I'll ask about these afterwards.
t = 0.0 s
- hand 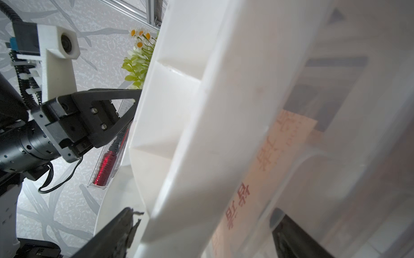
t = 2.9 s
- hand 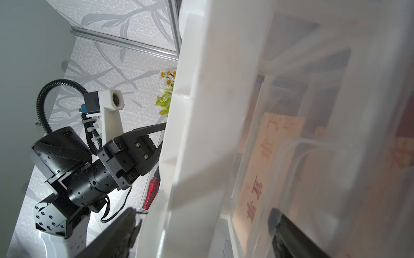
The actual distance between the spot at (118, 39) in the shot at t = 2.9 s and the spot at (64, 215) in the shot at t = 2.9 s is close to 0.74 metres.
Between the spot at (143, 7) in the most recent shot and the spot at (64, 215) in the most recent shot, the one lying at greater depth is the spot at (143, 7) in the most recent shot.
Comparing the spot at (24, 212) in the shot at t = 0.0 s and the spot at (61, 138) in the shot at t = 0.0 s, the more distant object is the spot at (24, 212) in the shot at t = 0.0 s.
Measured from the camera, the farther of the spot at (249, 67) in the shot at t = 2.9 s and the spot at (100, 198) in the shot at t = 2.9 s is the spot at (100, 198) in the shot at t = 2.9 s.
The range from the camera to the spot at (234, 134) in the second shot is 0.07 metres.
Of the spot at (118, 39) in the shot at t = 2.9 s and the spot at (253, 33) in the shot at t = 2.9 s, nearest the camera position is the spot at (253, 33) in the shot at t = 2.9 s.
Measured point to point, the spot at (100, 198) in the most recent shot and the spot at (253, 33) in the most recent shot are 0.31 metres apart.
